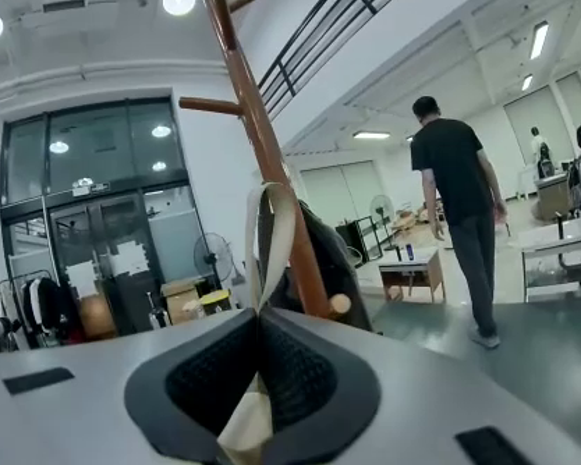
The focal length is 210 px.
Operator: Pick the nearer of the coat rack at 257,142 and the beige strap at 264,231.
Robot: Pretty sure it's the coat rack.
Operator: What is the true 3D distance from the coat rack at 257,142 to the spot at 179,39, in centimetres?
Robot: Approximately 503.1 cm.
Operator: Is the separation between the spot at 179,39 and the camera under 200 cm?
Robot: No.
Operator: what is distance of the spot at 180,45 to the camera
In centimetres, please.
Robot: That's 296.2 cm.
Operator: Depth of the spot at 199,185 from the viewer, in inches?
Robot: Looks like 134.5 in.
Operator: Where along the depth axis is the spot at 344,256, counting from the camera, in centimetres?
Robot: I'd estimate 28.8 cm.
